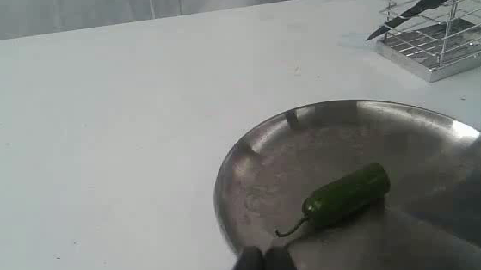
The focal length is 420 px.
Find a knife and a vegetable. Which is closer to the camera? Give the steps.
Knife: pixel (415, 7), depth ≈ 53.2 cm
Vegetable: pixel (346, 197), depth ≈ 31.0 cm
Depths: 31.0 < 53.2
Closer: vegetable
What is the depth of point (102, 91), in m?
0.505
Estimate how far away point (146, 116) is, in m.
0.453
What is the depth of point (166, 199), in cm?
34.3
